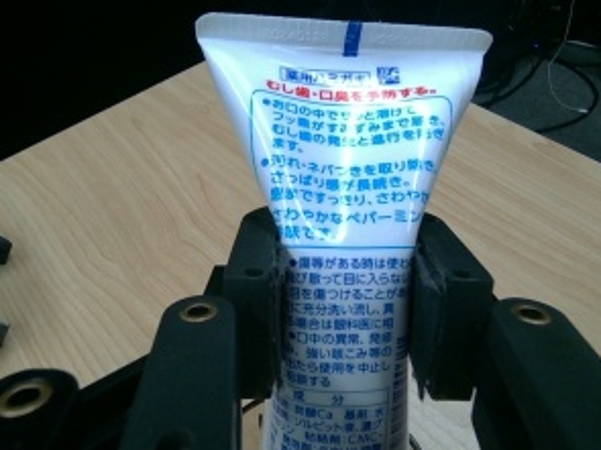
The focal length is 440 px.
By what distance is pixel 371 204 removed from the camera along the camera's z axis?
0.286 ft

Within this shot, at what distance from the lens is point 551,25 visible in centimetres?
148.7

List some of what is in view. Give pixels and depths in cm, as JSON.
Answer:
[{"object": "white toothpaste tube", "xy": [347, 167], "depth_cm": 8.7}]

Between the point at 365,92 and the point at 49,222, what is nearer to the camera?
the point at 365,92

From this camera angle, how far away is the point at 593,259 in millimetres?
289

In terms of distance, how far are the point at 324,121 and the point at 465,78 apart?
3.0 cm

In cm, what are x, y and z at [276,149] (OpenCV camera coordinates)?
(-0.5, -1.5, 8.9)

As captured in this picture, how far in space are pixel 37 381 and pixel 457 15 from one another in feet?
4.736

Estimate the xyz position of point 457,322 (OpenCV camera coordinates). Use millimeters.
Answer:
(27, 17, 76)

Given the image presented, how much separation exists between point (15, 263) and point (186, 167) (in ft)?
0.481

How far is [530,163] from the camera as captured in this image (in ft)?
1.147

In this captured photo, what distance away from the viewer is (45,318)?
293 millimetres

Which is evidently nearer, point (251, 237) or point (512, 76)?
point (251, 237)

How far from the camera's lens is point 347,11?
1219 mm

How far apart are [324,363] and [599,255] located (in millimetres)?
280

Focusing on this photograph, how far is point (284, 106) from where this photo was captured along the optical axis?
0.291 feet

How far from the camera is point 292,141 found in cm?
8.8

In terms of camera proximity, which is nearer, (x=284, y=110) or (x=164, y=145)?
(x=284, y=110)
